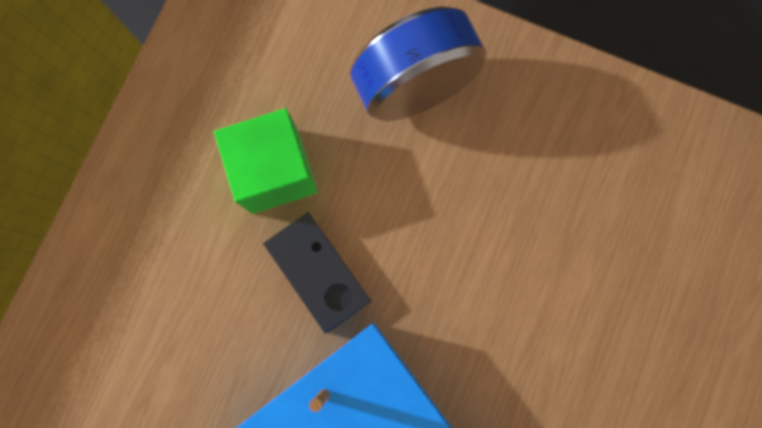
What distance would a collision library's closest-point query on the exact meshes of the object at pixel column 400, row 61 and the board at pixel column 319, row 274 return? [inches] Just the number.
3.0
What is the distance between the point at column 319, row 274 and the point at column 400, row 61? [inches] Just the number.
5.8
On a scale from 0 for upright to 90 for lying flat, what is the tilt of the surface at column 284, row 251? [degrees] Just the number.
90
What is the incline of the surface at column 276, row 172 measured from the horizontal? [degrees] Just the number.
0
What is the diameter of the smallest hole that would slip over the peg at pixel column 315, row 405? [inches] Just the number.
0.3
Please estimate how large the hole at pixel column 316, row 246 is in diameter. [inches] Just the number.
0.3
